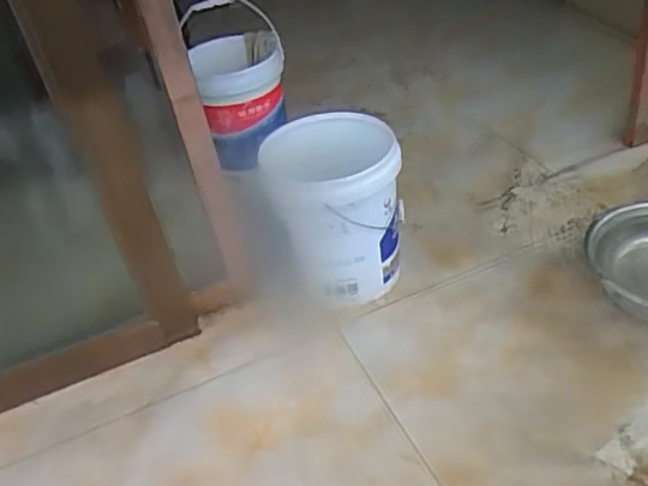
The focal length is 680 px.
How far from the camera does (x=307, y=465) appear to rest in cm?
122.3

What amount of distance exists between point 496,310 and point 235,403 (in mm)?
597

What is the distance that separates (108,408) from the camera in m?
1.420

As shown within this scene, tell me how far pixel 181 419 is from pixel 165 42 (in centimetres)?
73.3

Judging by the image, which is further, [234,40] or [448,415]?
[234,40]

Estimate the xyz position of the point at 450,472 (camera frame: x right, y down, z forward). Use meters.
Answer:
(0.225, 0.407, 1.182)

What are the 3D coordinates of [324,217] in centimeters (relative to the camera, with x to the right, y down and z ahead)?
(0.2, -5.2, 139.1)

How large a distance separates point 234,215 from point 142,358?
0.370 meters

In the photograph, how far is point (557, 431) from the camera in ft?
3.971

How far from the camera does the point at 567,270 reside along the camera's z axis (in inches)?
60.96

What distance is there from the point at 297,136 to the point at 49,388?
77.4 cm

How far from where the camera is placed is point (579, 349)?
136.2 cm

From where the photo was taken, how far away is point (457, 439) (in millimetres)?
1234

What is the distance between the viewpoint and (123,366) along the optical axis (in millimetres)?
1490

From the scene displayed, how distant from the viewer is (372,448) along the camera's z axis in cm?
123.5

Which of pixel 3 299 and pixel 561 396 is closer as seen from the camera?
pixel 561 396

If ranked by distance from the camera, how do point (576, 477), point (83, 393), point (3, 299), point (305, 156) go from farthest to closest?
point (3, 299)
point (305, 156)
point (83, 393)
point (576, 477)

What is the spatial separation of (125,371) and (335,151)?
0.670 m

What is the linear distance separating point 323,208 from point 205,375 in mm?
437

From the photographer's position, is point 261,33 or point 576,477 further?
point 261,33

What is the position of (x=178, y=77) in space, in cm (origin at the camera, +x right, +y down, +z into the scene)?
(-27.7, -31.6, 131.6)

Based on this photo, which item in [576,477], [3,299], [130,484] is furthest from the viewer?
[3,299]

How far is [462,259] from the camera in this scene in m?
1.623
